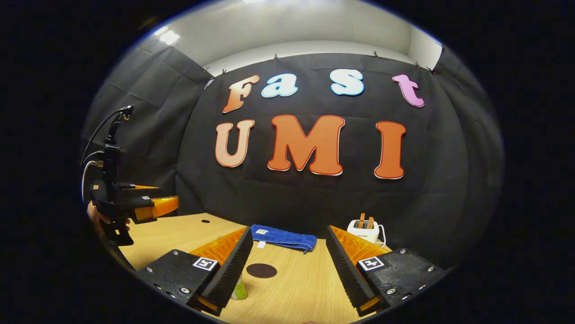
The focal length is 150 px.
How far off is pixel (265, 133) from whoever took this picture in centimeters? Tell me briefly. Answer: Depth: 63.9 cm.
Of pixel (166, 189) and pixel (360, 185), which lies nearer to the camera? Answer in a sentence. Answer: Pixel (360, 185) is closest.
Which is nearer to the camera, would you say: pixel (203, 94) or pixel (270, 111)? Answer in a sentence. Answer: The closer one is pixel (270, 111).
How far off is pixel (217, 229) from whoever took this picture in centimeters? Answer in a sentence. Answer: I'd estimate 55.4 cm.
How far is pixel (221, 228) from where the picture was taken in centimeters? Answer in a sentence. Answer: It's roughly 57.4 cm from the lens.
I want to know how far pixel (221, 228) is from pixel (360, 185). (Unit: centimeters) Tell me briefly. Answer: ~65.8 cm
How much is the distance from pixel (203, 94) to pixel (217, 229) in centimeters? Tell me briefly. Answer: Best guess: 107.9 cm.
